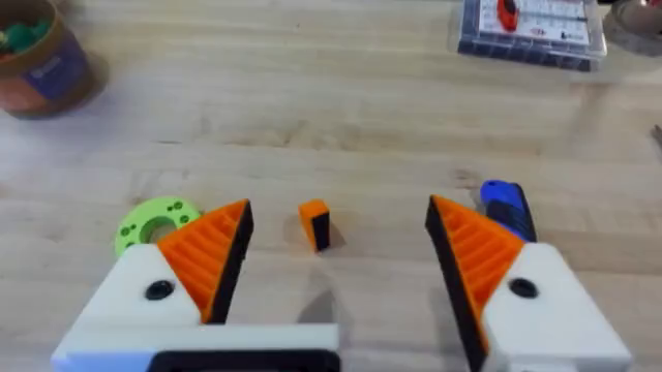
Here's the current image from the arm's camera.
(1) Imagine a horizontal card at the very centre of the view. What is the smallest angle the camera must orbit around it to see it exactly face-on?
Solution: 29°
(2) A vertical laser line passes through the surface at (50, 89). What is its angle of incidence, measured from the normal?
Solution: 83°
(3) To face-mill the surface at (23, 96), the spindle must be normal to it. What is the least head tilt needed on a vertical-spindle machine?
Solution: 86°
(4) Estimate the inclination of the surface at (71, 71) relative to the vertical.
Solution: 8°
